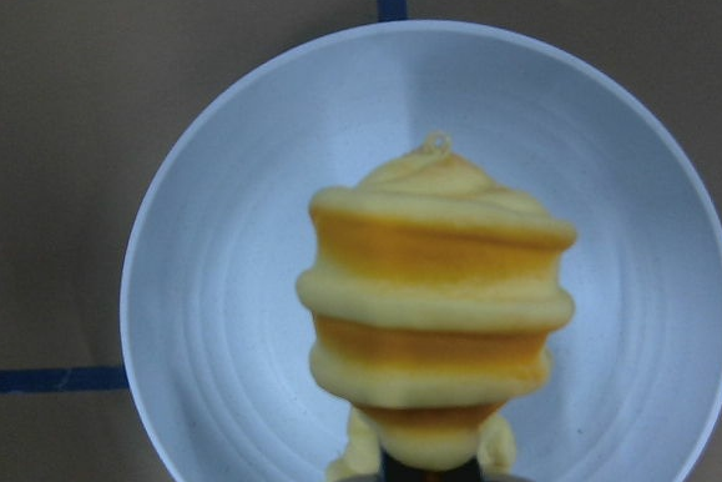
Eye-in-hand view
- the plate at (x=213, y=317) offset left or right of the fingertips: Left 7.3 cm.
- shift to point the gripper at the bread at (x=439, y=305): Right 0.1 cm, up 4.9 cm.
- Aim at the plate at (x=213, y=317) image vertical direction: Up.
